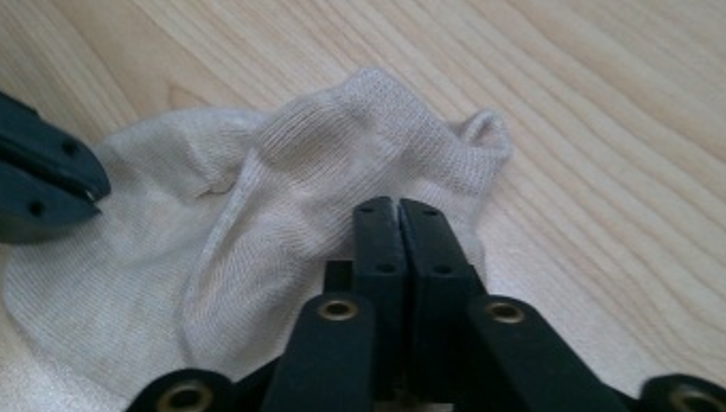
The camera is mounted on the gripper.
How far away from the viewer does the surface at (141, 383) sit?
About 8.3 cm.
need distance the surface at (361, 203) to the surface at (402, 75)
About 6.8 cm.
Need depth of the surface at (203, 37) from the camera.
About 14.7 cm.
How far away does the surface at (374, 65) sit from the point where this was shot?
About 14.8 cm.
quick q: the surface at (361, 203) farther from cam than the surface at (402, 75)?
No.
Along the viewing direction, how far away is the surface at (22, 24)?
About 14.2 cm.
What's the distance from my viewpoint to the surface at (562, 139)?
About 14.0 cm.
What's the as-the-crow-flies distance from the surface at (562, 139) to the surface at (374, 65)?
About 6.2 cm.
